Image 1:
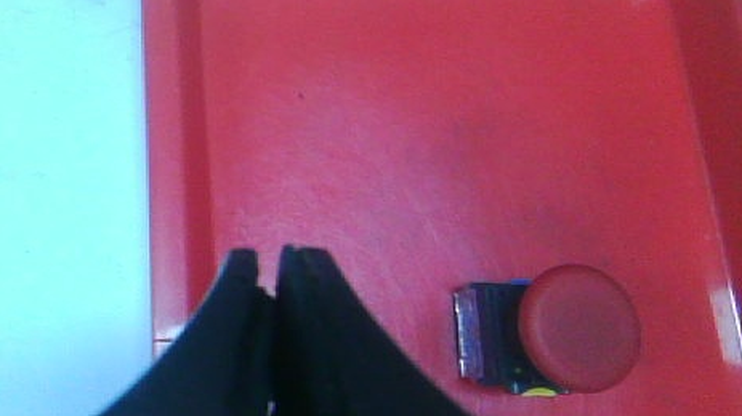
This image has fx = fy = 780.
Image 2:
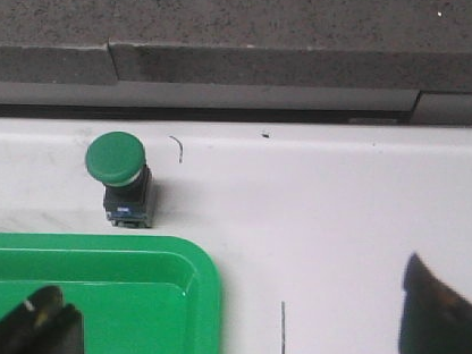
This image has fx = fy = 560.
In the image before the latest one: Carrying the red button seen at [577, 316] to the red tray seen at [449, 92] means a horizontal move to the left in the frame.
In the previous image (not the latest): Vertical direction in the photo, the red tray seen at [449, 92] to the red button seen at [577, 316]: down.
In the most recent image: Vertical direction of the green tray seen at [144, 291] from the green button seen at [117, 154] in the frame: down
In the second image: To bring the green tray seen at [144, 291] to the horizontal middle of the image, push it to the right.
